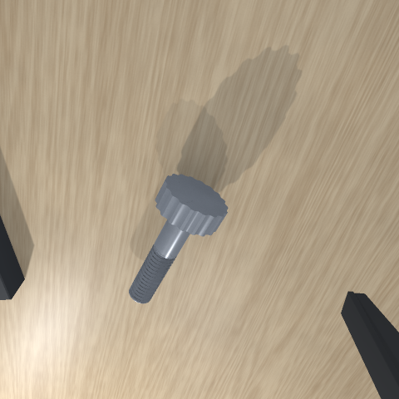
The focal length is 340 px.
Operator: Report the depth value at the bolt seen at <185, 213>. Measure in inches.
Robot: 8.3 inches
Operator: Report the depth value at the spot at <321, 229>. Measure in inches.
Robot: 10.7 inches
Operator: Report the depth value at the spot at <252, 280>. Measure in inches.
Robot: 11.7 inches
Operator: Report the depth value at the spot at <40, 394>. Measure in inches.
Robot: 14.8 inches
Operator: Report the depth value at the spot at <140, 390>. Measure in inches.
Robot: 14.7 inches
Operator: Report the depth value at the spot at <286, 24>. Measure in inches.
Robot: 8.0 inches
